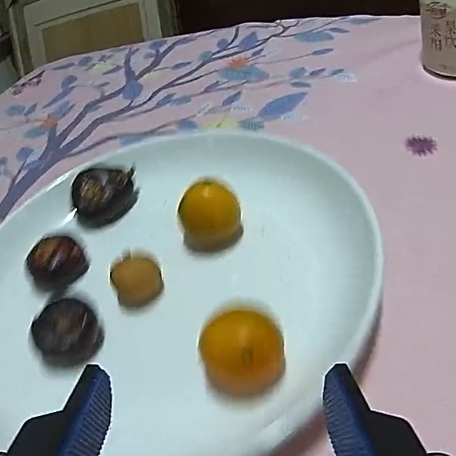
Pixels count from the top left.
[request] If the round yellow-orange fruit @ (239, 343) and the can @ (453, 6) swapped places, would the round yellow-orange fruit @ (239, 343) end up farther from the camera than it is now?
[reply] yes
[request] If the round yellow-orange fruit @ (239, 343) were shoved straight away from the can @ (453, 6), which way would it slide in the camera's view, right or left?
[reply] left
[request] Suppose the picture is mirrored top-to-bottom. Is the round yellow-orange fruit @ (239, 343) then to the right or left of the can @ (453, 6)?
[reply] left
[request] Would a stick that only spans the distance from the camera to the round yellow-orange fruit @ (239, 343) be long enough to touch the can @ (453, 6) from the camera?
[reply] no
